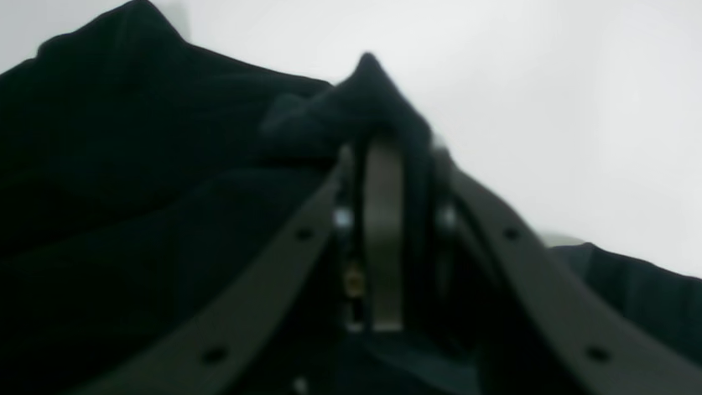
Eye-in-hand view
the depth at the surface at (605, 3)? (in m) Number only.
0.37
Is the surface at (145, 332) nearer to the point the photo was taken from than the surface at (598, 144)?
Yes
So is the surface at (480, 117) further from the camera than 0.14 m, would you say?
Yes
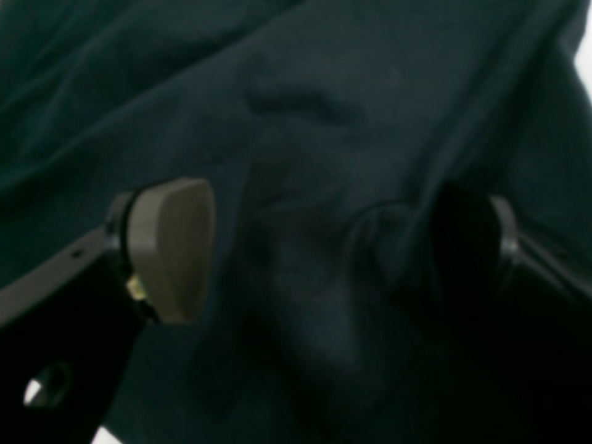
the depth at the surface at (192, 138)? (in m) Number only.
0.14
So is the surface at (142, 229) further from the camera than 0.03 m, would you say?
Yes
